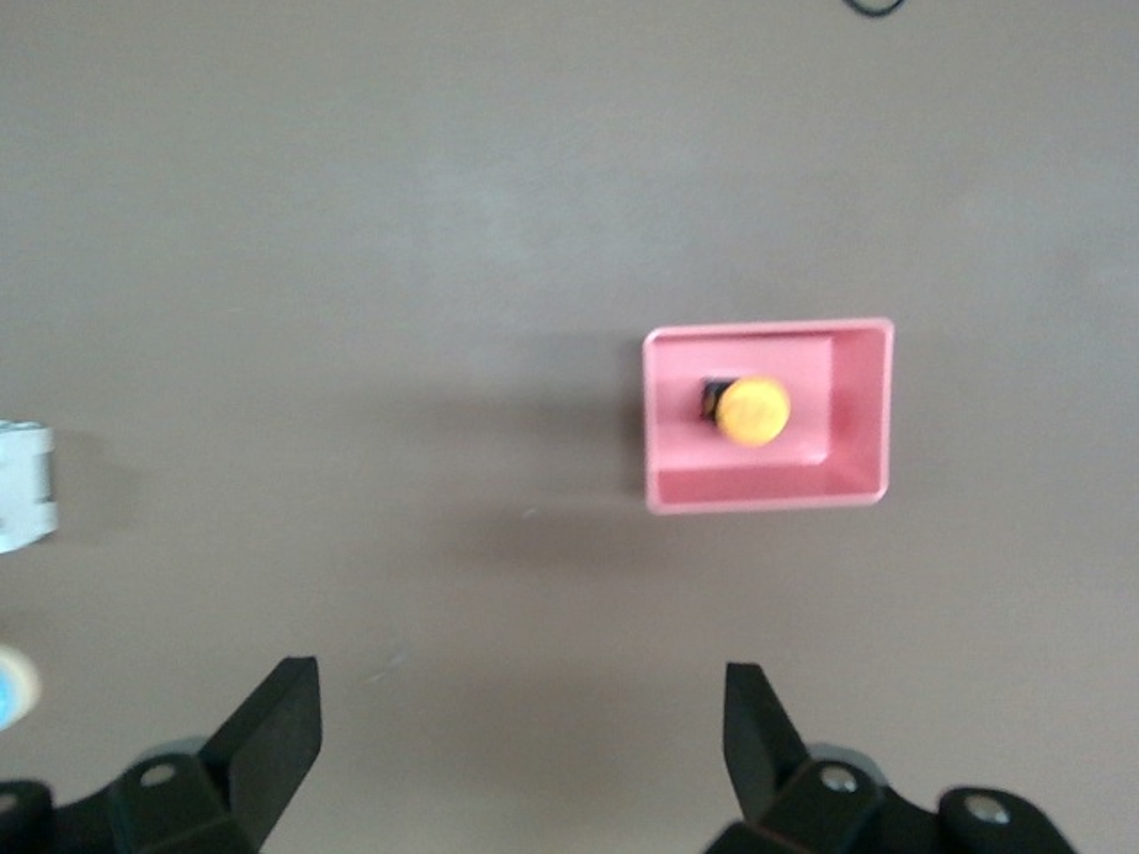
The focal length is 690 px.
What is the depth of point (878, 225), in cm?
45.8
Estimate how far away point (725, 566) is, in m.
0.495
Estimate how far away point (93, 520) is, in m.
0.474
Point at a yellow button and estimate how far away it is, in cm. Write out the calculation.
Position in the image: (753, 410)
Edges: (716, 411), (789, 411)
Span in pixels = 789 − 716 = 73 px
Real span ≈ 4.1 cm
Depth = focal length × real span / span in pixels = 690 × 4.1 / 73 = 38.8 cm
